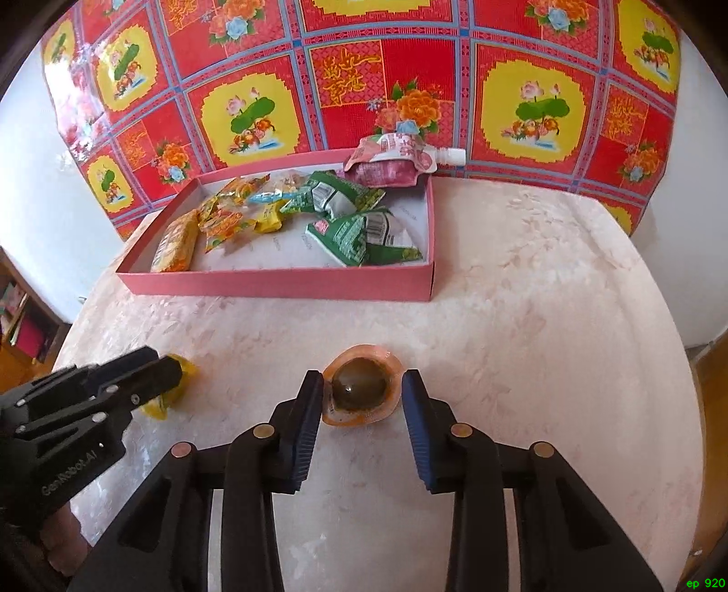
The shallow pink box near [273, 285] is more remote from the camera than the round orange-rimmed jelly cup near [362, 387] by 48 mm.
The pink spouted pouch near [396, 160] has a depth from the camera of 190 mm.
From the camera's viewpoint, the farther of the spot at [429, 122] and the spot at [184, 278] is the spot at [429, 122].
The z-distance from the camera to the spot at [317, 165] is 270 mm.
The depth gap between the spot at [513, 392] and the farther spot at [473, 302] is 37 mm.
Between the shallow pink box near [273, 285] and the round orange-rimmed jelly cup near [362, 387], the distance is 88 mm.
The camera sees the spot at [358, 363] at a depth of 128 mm.
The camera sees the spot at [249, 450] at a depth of 66 mm.
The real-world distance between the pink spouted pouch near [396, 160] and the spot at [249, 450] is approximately 202 mm.
